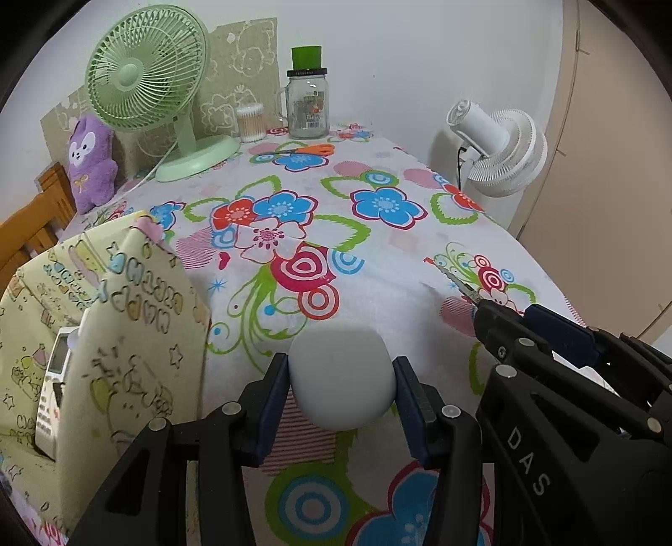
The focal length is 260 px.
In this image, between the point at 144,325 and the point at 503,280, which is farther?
the point at 503,280

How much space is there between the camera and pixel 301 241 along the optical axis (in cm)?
22.6

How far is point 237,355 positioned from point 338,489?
0.344 feet

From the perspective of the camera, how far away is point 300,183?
299 millimetres

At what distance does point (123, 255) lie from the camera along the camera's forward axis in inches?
3.20

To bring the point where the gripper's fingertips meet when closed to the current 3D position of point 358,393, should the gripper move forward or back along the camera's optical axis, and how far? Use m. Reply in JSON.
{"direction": "back", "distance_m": 0.029}

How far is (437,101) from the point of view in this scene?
542 mm

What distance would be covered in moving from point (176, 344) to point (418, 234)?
0.219 meters

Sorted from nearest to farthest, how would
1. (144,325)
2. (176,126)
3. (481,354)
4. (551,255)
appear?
(144,325)
(481,354)
(176,126)
(551,255)

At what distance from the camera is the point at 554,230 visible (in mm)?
819

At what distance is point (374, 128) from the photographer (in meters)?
0.575

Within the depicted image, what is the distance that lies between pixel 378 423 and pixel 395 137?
710mm

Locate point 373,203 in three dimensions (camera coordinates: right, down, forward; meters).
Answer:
(0.038, -0.099, 0.268)

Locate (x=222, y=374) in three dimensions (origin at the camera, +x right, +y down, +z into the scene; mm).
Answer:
(-75, 52, 150)

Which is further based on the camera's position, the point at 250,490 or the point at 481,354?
the point at 481,354

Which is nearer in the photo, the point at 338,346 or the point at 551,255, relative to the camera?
the point at 338,346

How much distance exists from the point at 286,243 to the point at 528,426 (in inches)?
8.55

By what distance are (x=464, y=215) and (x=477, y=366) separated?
184mm

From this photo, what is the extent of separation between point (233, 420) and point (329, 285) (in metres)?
0.136

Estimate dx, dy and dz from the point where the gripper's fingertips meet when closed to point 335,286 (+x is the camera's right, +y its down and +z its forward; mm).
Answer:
(-2, -40, 64)

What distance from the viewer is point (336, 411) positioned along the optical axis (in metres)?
0.098

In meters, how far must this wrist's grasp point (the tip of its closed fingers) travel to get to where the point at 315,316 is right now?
0.054

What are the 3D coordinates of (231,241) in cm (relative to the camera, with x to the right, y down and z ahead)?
(-10.3, -5.0, 22.9)

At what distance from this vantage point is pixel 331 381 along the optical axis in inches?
4.11

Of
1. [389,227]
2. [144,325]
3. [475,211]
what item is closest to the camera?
[144,325]

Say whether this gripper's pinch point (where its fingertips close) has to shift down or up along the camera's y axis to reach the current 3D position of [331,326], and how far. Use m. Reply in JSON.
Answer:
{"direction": "up", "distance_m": 0.019}

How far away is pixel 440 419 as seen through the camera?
0.071 m
